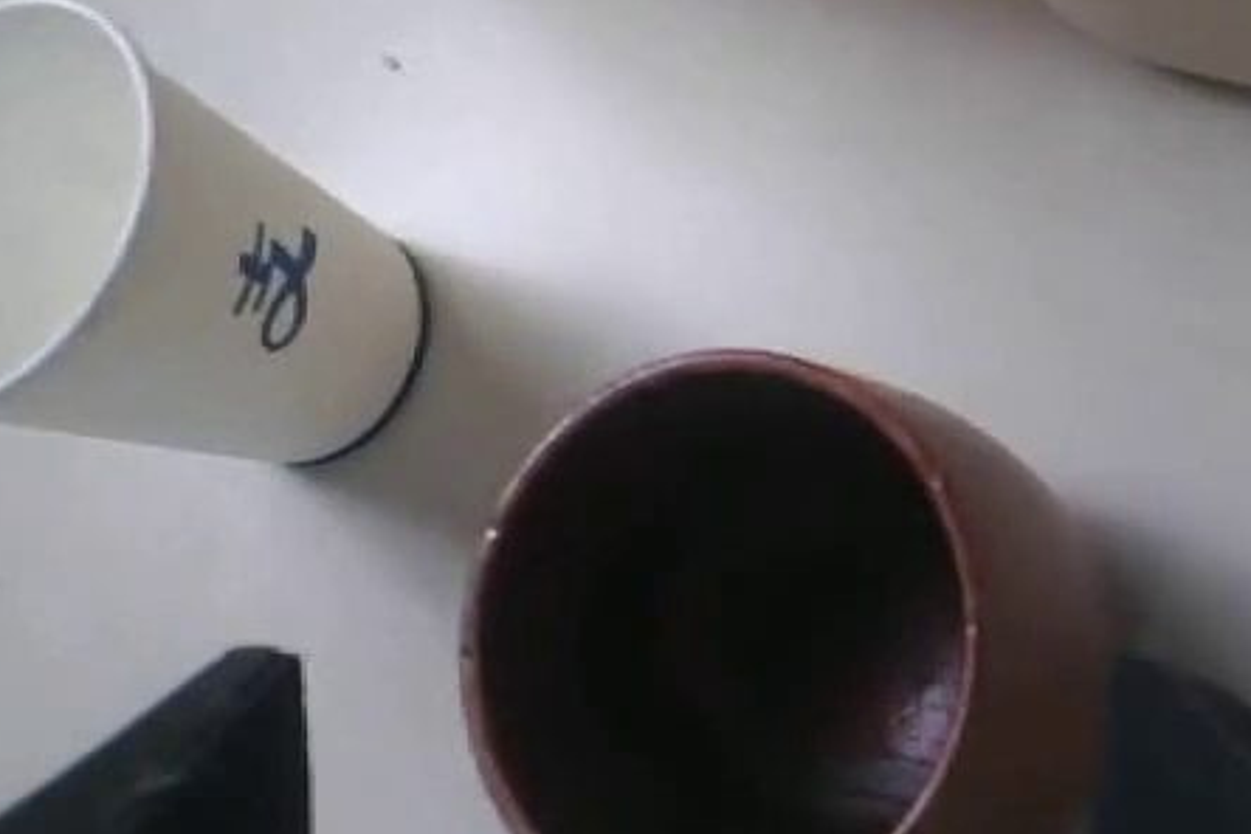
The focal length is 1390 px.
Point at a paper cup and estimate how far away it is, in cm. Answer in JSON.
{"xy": [60, 246], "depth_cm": 27.3}
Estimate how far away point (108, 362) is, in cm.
21.9
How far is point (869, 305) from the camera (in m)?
0.247
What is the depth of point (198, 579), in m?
0.298
